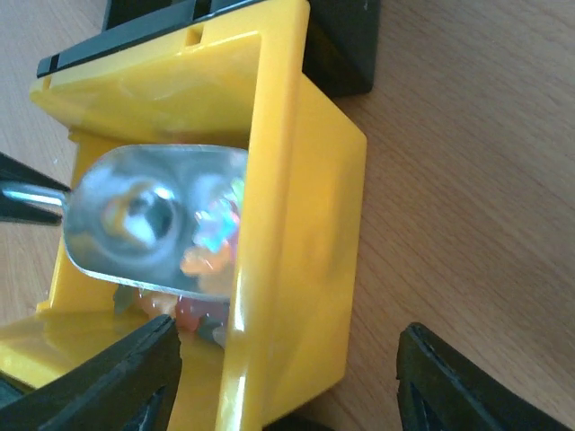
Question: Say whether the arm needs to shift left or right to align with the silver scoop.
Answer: Left.

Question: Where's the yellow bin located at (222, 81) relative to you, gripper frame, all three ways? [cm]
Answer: 2.3 cm to the left, 6.2 cm up and 5.0 cm forward.

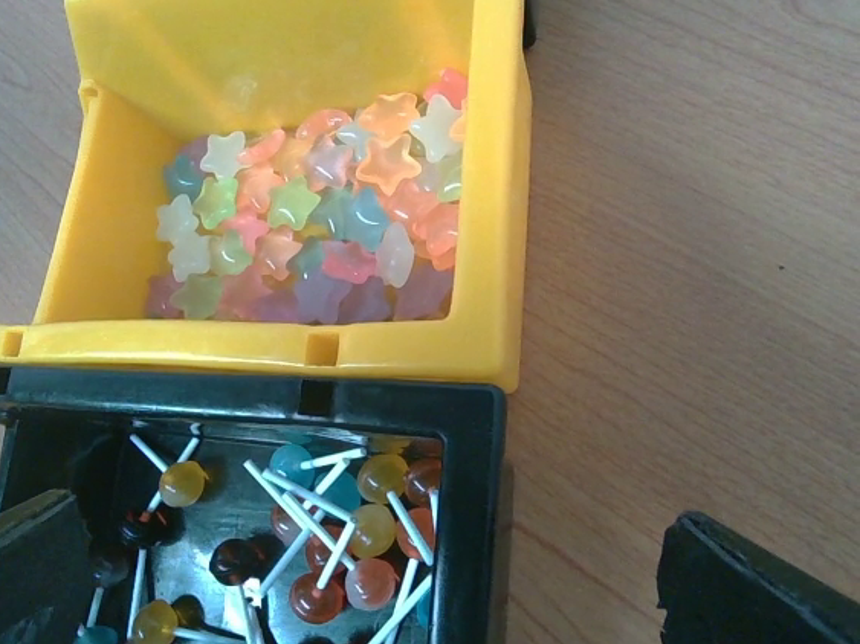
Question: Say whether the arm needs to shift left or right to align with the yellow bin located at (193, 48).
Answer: Left.

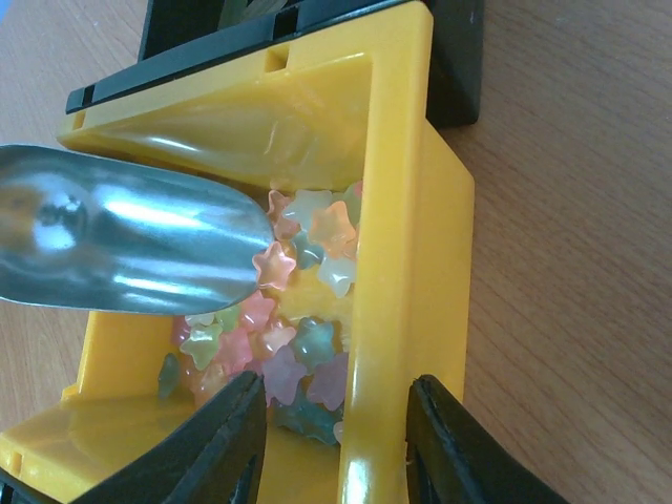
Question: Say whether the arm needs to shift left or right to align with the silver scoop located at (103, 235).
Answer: Left.

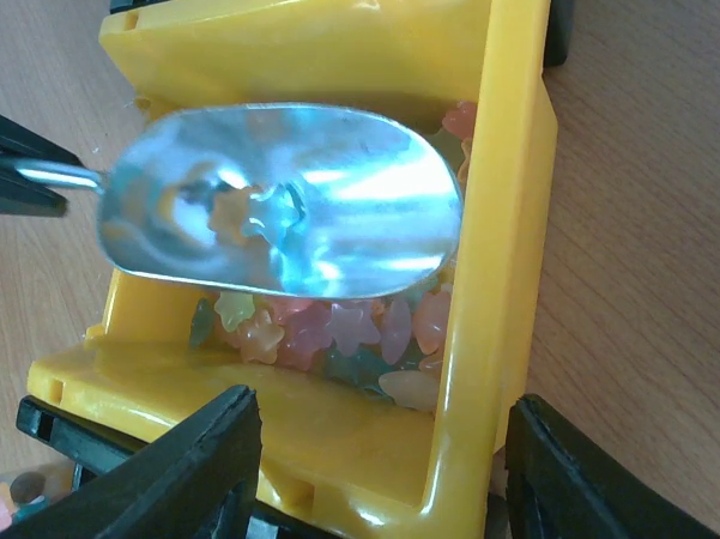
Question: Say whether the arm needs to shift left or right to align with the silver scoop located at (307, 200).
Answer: Left.

